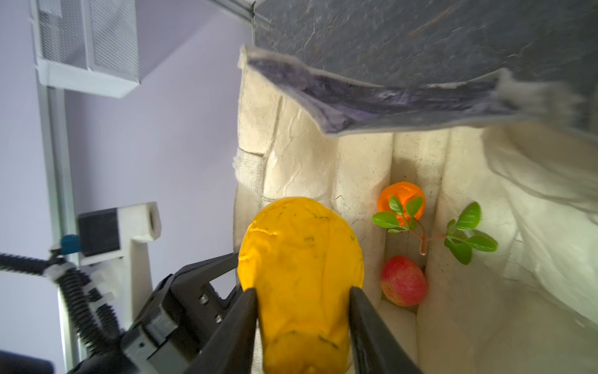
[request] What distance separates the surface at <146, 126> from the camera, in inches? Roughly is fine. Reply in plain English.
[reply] From where the picture was taken, the surface at <146, 126> is about 18 in away.
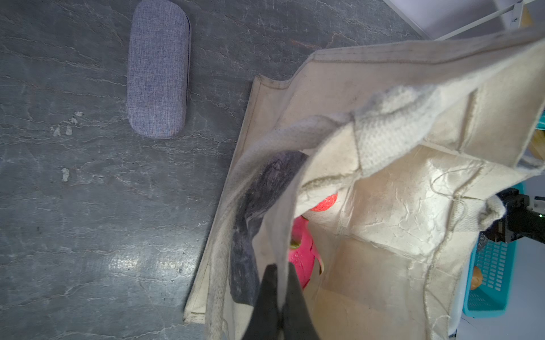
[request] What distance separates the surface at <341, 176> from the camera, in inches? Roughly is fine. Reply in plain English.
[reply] From where the picture was taken, the surface at <341, 176> is about 3 in away.
